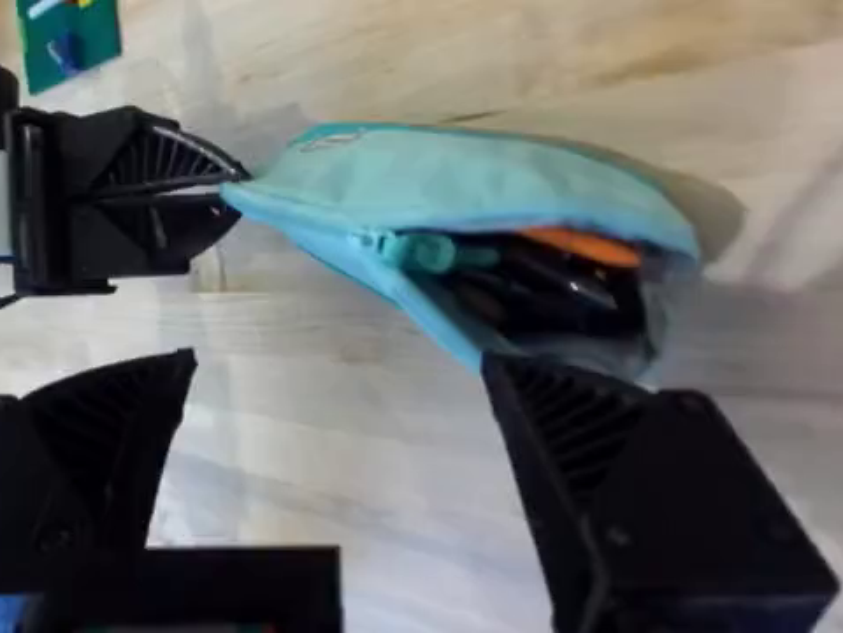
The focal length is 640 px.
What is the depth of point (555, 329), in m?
0.28
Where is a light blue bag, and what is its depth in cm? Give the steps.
Location: (366, 181)
Opposite edges: (286, 151), (656, 316)
Apparent size = sqrt((656 - 286)^2 + (316 - 151)^2) = 405 px
Actual size: about 19.5 cm
Distance from the camera = focal length * actual size / apparent size = 640 * 19.5 / 405 = 30.8 cm
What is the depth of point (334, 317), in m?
0.41
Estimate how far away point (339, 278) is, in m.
0.40
